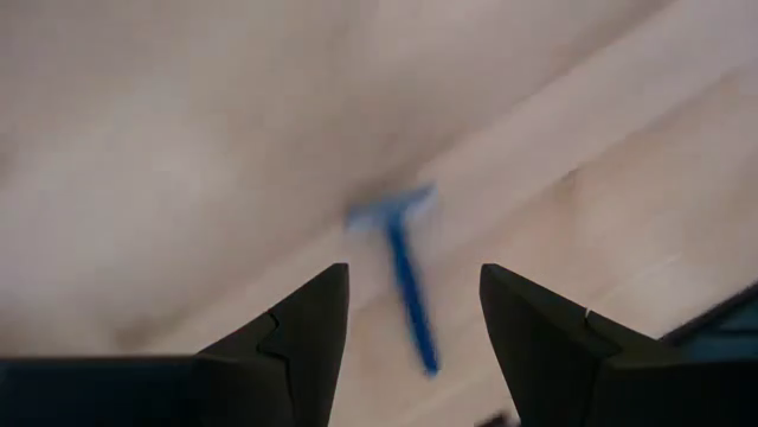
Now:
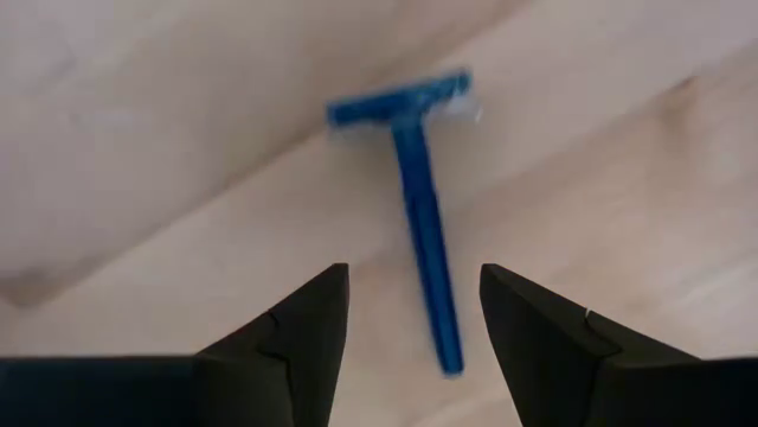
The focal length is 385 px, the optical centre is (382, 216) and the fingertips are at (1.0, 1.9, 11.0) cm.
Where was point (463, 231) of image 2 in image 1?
[431, 282]
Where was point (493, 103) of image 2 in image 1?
[449, 200]
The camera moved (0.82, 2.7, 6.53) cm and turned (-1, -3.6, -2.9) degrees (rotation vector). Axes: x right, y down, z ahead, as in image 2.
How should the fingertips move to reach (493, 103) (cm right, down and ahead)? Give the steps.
In image 1: (449, 200)
Lens distortion: small
Without the rotation = (449, 200) rotated by (1, 3.6, 2.9) degrees = (475, 197)
Shift in y = 197 - 103 = 94 px
Pixels from centre = 197 - 216 = -19 px
Depth = (focal length * move down - pixels from centre * move ahead) / shift = (385 * 2.7 - (-19) * 6.53) / 94 = (1039.5 - (-124.07)) / 94 = 1163.57 / 94 = 12.4 cm
Right of the camera = (x - centre x) * depth / focal length = (493 - 382) * 12.4 / 385 = 3.6 cm
Down from the camera = (y - centre y) * depth / focal length = (103 - 216) * 12.4 / 385 = -3.6 cm
From the fingertips = (right, down, depth) - fingertips = (3.6, -3.6, 12.4) - (1.0, 1.9, 11.0) = (2.6, -5.5, 1.4) cm
Would the fingertips close on that exact spot? no
